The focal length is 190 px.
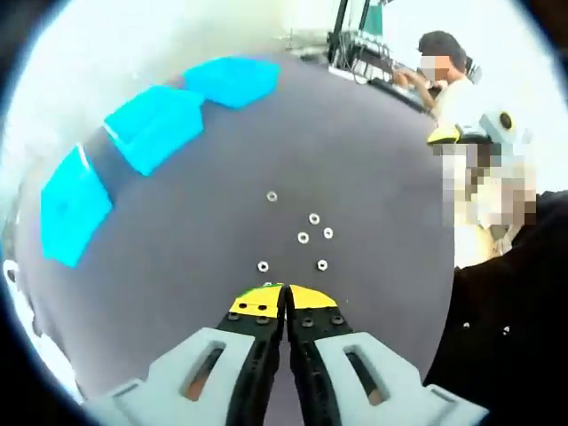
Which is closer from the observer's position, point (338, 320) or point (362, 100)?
point (338, 320)

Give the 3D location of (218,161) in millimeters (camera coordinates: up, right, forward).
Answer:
(51, -82, 206)

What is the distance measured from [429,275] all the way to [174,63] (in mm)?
696

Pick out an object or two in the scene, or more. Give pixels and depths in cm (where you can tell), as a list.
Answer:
- dark table [373, 177]: 22.7 cm
- person [441, 72]

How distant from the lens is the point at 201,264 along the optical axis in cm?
14.3

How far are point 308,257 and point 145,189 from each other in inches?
7.71

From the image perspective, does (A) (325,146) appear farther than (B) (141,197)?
Yes

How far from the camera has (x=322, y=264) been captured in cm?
15.9

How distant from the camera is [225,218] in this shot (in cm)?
17.0

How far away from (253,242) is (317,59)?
2.097ft

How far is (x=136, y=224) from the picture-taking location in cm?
14.9

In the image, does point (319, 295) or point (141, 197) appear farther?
point (141, 197)

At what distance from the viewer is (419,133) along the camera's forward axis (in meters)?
0.34

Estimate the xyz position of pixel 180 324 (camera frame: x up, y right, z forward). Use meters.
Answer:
(-0.097, -0.088, 0.112)

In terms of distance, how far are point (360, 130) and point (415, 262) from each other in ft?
0.74

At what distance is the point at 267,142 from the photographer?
0.23 meters

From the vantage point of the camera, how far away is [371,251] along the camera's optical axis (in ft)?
0.56

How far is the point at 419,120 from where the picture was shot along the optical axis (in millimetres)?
389
